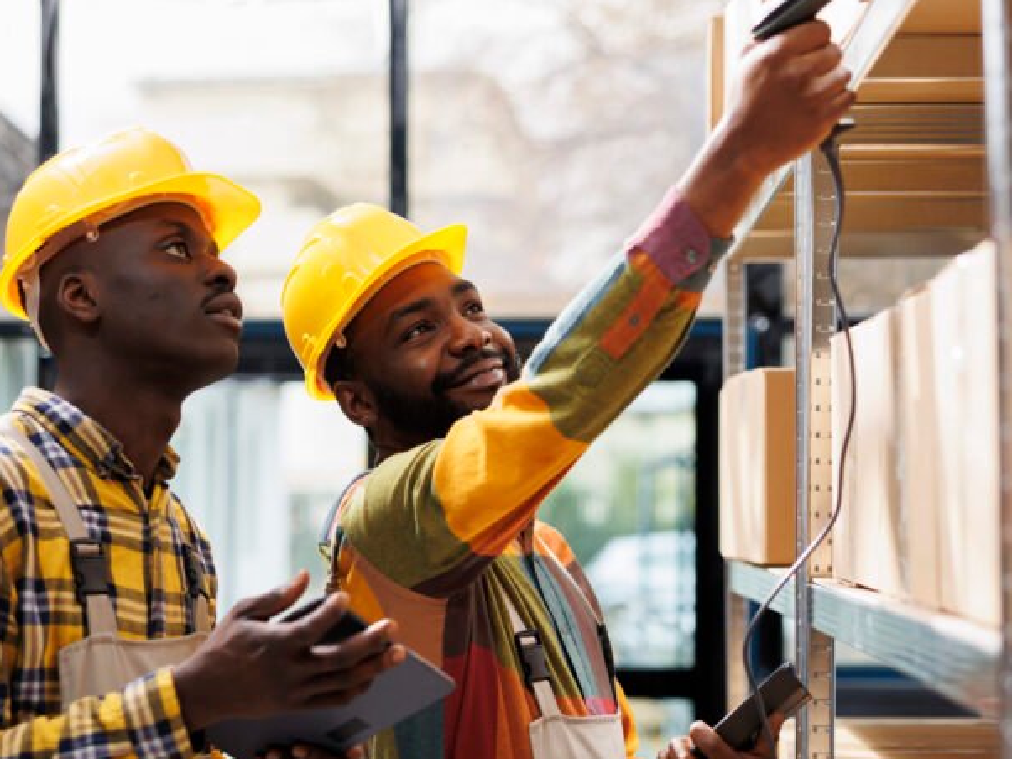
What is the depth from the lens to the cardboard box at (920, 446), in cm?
126.3
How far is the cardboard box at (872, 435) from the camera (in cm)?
147.2
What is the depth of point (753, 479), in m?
2.191
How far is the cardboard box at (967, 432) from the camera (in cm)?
109.9
